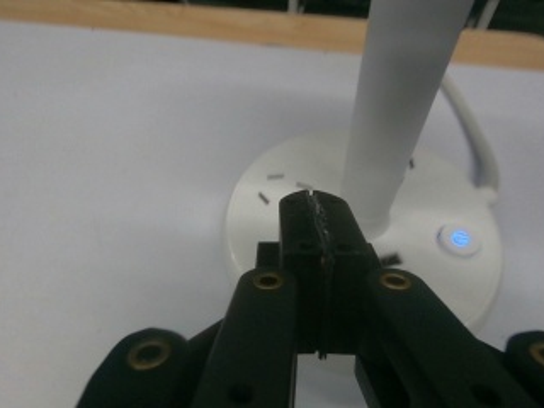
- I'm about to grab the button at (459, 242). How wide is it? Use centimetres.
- 1.6 cm, roughly.
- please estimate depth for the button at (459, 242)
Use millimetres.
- Close to 149 mm.
